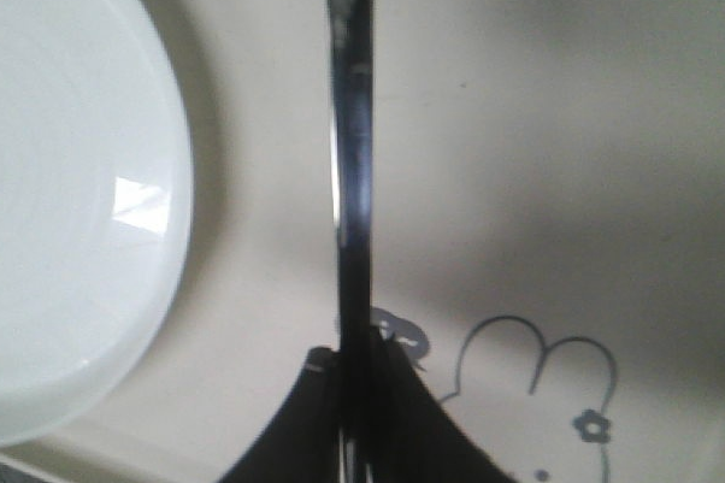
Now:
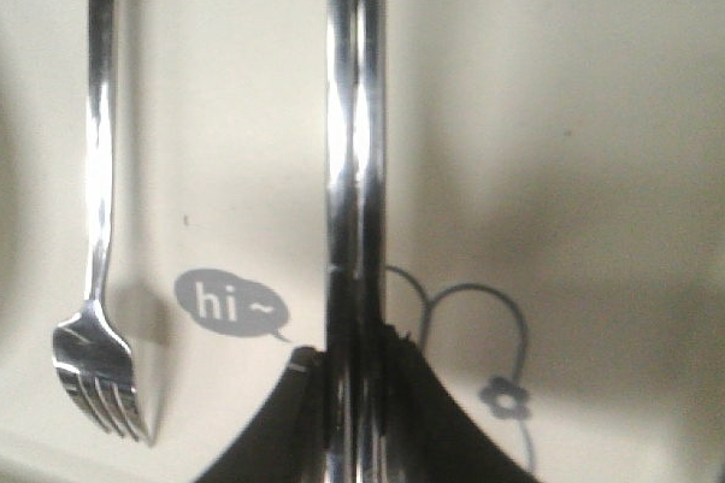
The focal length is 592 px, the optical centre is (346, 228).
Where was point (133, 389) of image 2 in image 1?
hidden
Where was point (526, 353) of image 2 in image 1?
[613, 391]
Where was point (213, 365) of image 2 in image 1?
hidden
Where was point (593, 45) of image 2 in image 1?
[684, 181]
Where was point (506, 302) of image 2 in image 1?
[603, 352]
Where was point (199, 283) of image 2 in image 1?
hidden
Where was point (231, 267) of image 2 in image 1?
[388, 307]
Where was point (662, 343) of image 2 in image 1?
[710, 390]
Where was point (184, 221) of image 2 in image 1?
hidden
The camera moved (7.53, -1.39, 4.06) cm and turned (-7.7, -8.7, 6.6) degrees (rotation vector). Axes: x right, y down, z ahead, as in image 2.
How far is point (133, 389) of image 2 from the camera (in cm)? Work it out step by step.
Match in image 1: hidden, so can't triangulate
Estimated depth ~ 15.7 cm
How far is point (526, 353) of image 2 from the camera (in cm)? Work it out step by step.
Match in image 1: (613, 391)
Lens distortion: small
Without the rotation = (613, 391) rotated by (7.7, 8.7, -6.6) degrees = (735, 280)
Parallax in x = 735 - 526 = 209 px
Pixels from centre = 735 - 346 = 389 px
Depth = (focal length * move right - pixels from centre * move ahead) / parallax = (592 * 7.53 - 389 * 4.06) / 209 = (4457.76 - 1579.34) / 209 = 2878.42 / 209 = 13.8 cm
